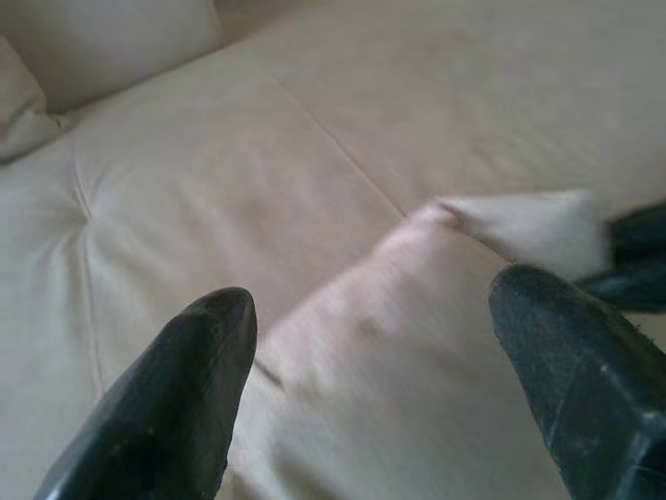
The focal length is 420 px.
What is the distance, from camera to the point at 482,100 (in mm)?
447

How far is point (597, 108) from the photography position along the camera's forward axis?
411 millimetres

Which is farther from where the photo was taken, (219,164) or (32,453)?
(219,164)

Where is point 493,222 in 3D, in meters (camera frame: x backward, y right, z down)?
(-0.141, 0.054, -0.011)

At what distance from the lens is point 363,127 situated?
454mm

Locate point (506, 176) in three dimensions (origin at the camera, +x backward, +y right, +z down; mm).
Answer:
(-378, 155, -71)

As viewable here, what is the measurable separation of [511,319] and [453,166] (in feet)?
1.068

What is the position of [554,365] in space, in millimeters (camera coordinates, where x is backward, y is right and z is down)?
(-76, 40, 20)

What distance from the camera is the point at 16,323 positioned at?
1.203 feet

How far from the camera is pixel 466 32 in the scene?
0.553 meters

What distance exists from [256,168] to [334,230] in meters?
0.130

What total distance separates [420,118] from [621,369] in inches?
16.56

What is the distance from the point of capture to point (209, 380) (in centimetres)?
7.0

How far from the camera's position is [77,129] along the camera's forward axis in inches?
23.59

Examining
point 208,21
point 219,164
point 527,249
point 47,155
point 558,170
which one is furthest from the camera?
point 208,21

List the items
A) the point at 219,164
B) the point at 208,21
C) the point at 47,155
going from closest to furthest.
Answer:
the point at 219,164, the point at 47,155, the point at 208,21

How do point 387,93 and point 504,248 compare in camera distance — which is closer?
point 504,248

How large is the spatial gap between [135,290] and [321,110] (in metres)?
0.282

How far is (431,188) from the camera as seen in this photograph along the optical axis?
383 mm

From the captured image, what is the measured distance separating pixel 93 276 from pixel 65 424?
0.452 feet

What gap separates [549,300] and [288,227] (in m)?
0.311

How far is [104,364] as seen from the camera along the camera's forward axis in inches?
12.72
